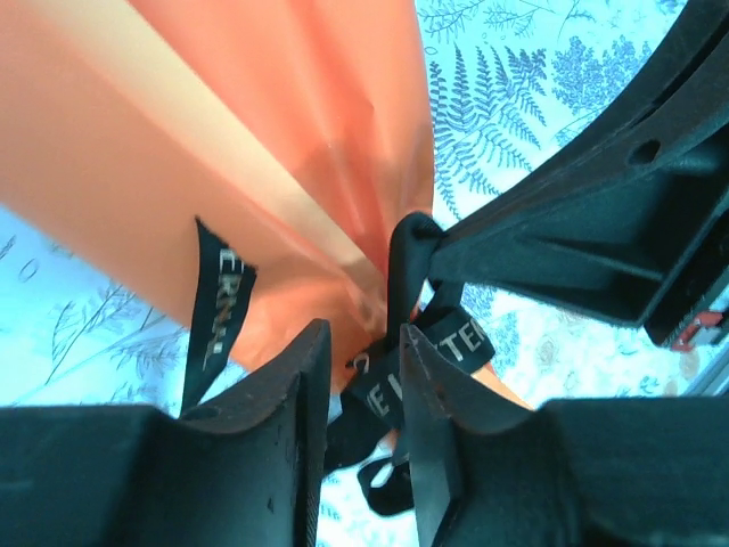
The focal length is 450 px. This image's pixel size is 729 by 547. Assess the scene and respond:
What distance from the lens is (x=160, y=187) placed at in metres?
0.145

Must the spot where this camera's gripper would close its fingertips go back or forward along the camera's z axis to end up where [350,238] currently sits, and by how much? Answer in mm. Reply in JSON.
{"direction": "forward", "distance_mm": 43}

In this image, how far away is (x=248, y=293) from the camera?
17.3 centimetres

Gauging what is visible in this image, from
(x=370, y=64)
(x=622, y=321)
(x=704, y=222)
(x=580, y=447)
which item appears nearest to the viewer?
(x=580, y=447)

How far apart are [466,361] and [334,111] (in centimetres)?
11.5

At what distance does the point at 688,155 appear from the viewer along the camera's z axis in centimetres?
12.1

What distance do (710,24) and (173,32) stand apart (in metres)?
0.167

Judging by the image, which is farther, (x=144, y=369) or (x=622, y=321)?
(x=144, y=369)

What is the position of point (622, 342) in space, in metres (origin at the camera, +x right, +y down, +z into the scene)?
(0.217, 0.056, 0.366)

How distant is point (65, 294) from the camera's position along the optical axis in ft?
0.598

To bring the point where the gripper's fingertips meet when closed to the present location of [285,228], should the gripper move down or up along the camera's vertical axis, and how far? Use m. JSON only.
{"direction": "up", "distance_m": 0.036}

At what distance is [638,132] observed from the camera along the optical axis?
0.429 feet

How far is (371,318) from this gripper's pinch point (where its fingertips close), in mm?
42

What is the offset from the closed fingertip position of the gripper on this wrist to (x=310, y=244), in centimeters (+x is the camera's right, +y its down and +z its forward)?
(-2.1, -3.1, 2.7)

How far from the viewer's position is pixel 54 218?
153 mm

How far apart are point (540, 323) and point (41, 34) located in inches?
12.15

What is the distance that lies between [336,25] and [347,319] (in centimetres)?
11.7

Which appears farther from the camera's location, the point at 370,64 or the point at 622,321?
the point at 370,64

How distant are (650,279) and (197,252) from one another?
0.157m

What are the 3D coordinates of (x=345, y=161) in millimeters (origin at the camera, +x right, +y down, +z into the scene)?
(-6, -49, 194)

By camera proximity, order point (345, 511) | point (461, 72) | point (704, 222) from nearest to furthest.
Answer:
point (704, 222) < point (345, 511) < point (461, 72)

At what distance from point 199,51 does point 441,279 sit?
122mm

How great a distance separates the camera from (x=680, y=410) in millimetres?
34

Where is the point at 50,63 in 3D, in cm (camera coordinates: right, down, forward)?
(-8.7, -6.0, 12.5)

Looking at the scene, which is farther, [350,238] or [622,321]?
[350,238]

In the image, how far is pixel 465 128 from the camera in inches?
11.00

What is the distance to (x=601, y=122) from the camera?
0.147 metres
